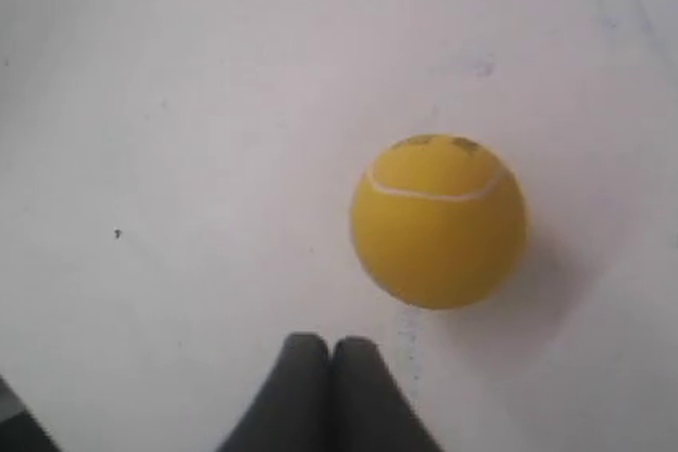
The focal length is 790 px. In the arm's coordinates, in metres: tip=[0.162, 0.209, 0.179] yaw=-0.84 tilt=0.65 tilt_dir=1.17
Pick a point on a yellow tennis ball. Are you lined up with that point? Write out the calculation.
Yellow tennis ball: pixel (437, 213)
Spot straight below the gripper: (472, 383)
Offset right in the image ≈ -0.001 m
Offset up in the image ≈ 0.050 m
Image right, in the arm's axes = (cos(yaw), sin(yaw)) = (cos(-0.84), sin(-0.84)) = (0.667, -0.745)
Image up, in the arm's axes = (-sin(yaw), cos(yaw)) = (0.745, 0.667)
Move = offset right * image right + offset up * image up = -0.001 * (0.667, -0.745) + 0.050 * (0.745, 0.667) = (0.037, 0.034) m
Target = tip + move = (0.162, 0.209) + (0.037, 0.034) = (0.199, 0.243) m
Distance to move = sqrt(0.037^2 + 0.034^2) = 0.050 m
Lined up (within 0.02 m)? 0.050 >= 0.02, so no
